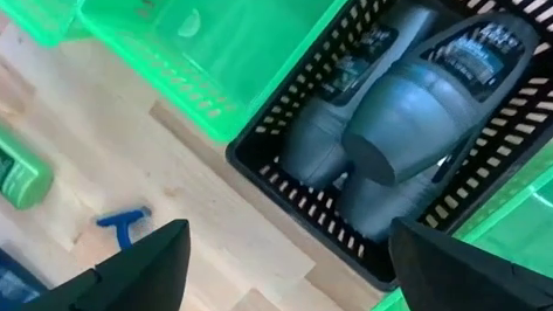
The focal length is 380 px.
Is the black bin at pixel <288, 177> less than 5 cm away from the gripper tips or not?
No
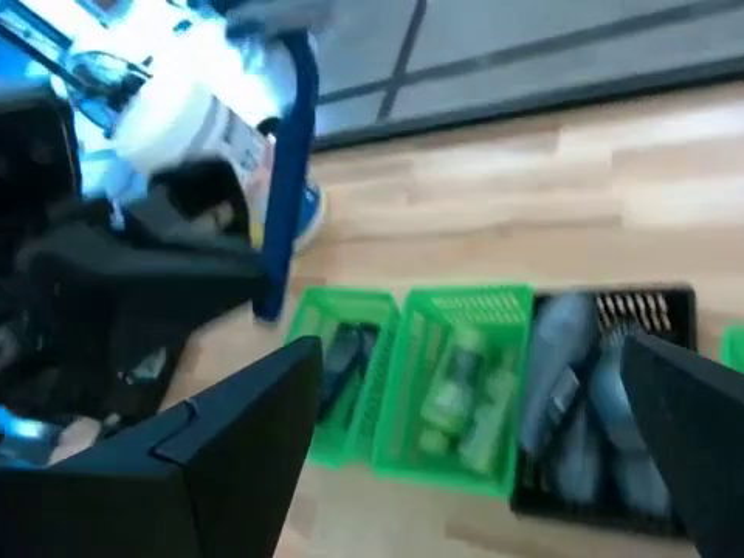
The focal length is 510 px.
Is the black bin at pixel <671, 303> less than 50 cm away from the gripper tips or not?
Yes
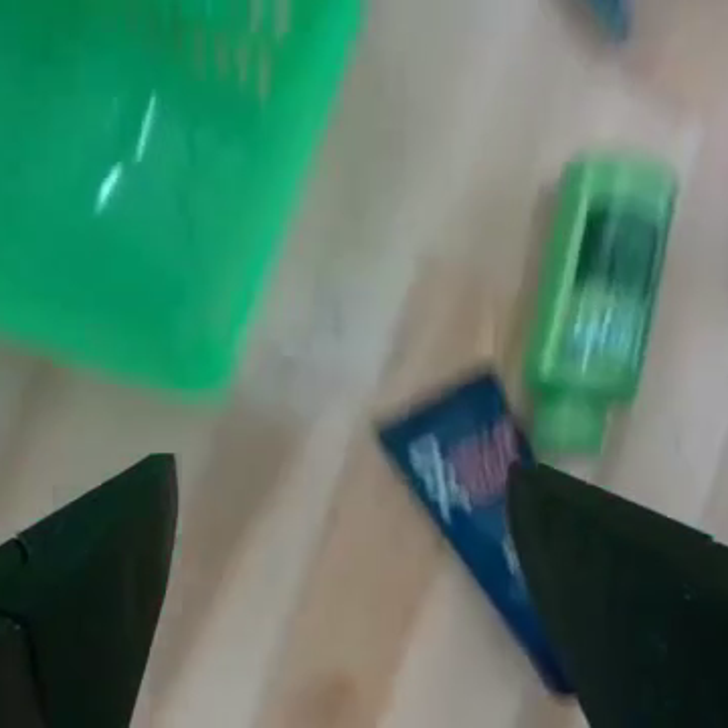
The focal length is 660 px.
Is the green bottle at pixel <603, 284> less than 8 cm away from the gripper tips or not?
No
